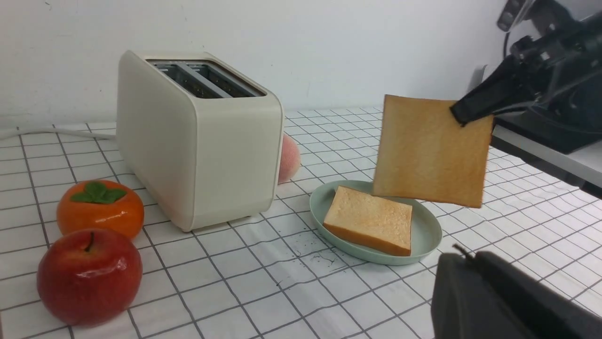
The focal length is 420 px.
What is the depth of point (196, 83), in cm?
51.0
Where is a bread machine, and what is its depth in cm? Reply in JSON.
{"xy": [201, 117], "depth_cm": 42.4}
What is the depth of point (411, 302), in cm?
46.2
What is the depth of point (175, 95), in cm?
44.3
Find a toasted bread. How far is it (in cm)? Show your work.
Location: (368, 220)
Edges: (328, 209), (410, 233)
Apparent size = √((410 − 328)² + (233 − 209)²) = 85 px
True size ≈ 11.0 cm
Depth = focal length × true size ÷ apparent size = 420 × 11.0 ÷ 85 = 54.4 cm
